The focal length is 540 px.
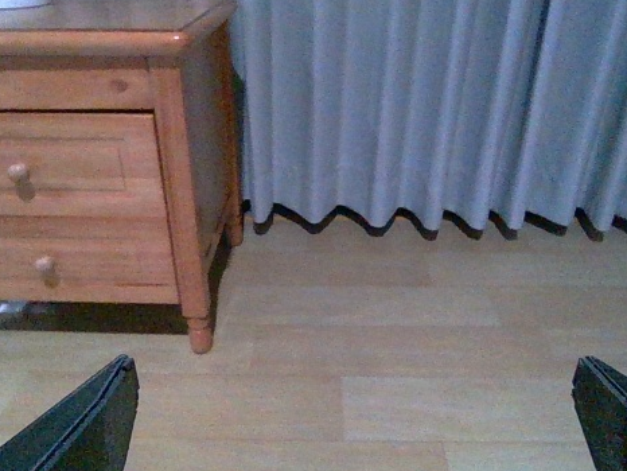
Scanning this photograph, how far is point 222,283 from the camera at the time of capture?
42.83 inches

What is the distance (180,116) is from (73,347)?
1.527ft

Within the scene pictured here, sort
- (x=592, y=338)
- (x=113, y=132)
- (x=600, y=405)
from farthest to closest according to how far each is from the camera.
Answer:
(x=592, y=338), (x=113, y=132), (x=600, y=405)

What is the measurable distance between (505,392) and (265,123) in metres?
0.638

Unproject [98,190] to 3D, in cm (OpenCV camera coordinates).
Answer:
(-29.1, -6.1, 72.5)

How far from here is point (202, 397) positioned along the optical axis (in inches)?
32.04

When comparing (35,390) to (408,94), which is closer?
(35,390)

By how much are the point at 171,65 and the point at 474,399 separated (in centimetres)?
64.1

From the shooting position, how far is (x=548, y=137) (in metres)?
1.083

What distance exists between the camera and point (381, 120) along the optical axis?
102.4 cm

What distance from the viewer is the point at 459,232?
4.168ft

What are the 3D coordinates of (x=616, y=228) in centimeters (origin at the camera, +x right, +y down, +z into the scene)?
(72.6, -1.7, 128.2)

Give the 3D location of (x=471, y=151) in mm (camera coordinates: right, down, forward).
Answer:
(318, -169, 1089)

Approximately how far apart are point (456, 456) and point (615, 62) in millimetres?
766

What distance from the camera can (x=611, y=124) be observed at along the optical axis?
1068mm

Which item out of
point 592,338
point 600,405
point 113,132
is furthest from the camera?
point 592,338

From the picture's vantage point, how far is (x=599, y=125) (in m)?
1.056

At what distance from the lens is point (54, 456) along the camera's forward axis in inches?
2.83

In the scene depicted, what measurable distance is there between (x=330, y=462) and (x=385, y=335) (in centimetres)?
29.5

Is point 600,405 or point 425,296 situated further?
point 425,296

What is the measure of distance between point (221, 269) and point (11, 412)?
477 mm

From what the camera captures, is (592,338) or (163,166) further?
(592,338)

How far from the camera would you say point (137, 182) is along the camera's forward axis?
2.367 ft
